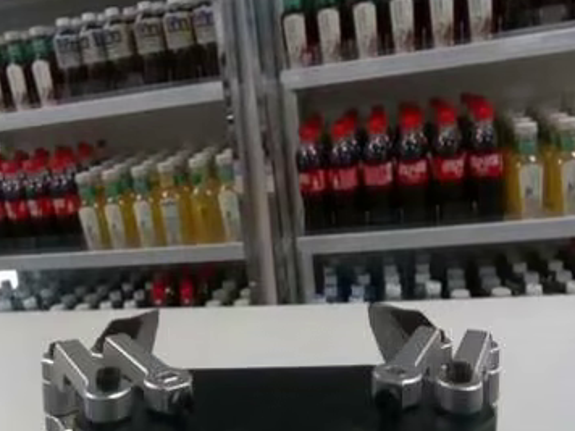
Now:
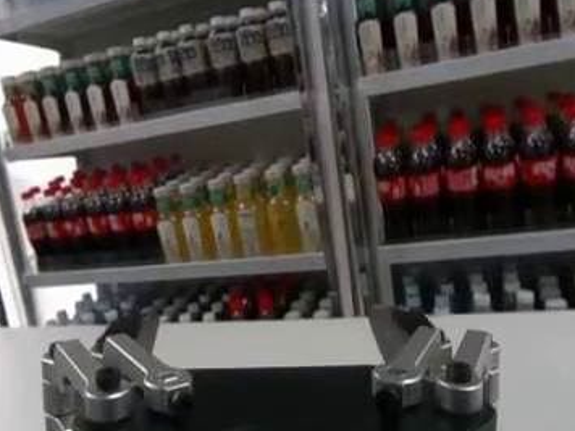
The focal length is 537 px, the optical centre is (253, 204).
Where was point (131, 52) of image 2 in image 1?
[54, 32]
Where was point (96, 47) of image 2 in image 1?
[17, 25]
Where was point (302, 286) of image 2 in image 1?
[224, 275]
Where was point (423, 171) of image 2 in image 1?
[342, 165]
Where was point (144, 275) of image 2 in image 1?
[66, 262]
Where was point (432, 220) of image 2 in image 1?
[348, 212]
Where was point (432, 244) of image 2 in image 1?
[348, 236]
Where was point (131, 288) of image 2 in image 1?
[53, 275]
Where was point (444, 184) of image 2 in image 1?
[362, 178]
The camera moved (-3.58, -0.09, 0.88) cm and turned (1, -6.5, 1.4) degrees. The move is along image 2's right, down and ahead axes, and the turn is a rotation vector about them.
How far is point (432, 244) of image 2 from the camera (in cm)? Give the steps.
Match in image 1: (348, 236)
Lens distortion: small
Corrected for the turn = (348, 236) rotated by (-1, 6.5, -1.4) degrees = (413, 243)
Shift in x = 413 − 432 = -19 px
Pixels from centre = 413 − 253 = 160 px
Depth = (focal length × move right − pixels from centre × move ahead) ÷ shift = (537 × (-3.58) − 160 × 0.88) ÷ (-19) = (-1922.46 − 140.8) ÷ (-19) = -2063.26 ÷ (-19) = 108.6 cm
